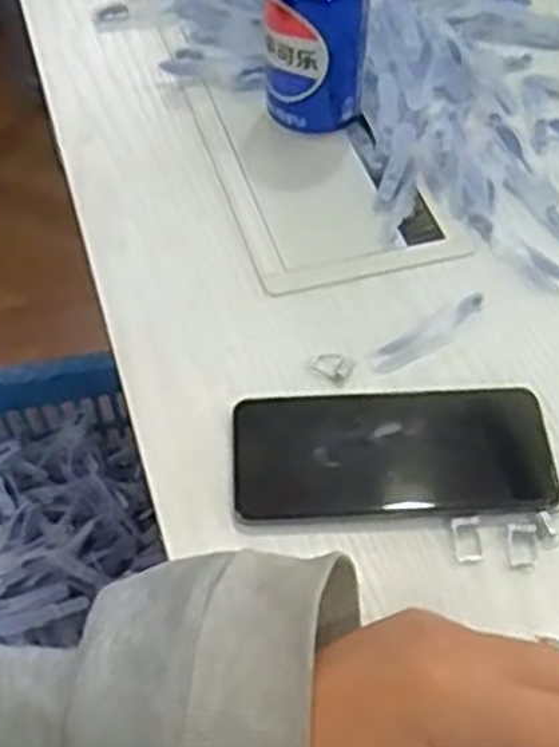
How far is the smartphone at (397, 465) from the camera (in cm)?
49.0
